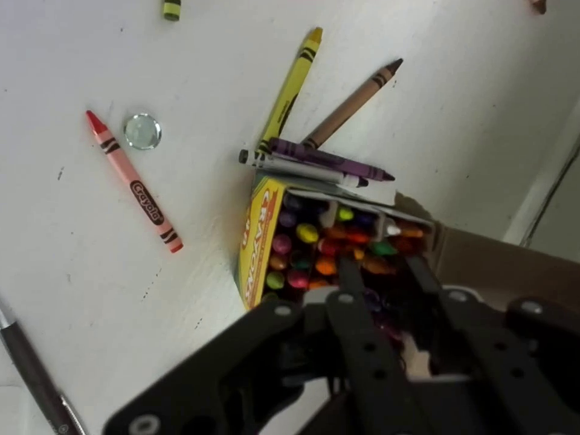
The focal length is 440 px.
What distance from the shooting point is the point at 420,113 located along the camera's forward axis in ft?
0.960

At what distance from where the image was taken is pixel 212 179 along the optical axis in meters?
0.268

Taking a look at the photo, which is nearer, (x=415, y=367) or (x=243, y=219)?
(x=415, y=367)

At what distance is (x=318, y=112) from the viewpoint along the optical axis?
275mm

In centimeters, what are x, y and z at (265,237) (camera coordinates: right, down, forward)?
(-1.2, 1.0, 20.9)

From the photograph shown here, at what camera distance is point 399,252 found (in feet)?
0.585

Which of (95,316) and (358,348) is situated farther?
(95,316)

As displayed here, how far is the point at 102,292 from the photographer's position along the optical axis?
26.6 cm

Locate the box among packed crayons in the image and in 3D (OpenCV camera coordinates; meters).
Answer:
(307, 233), at (0.008, 0.007, 0.189)

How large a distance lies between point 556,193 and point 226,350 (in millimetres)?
321

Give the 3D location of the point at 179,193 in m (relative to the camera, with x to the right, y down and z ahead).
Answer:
(-0.065, -0.014, 0.265)

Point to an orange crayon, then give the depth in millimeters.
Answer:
(325, 264), 187 millimeters

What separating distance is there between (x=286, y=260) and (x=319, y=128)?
0.368 ft

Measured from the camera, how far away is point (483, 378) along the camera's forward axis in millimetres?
91

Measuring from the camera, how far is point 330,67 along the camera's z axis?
0.271 meters

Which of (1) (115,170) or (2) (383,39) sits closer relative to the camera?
(1) (115,170)

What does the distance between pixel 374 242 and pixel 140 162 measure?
0.148m

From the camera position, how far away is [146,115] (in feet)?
0.822

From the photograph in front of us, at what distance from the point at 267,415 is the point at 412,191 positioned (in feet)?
0.730
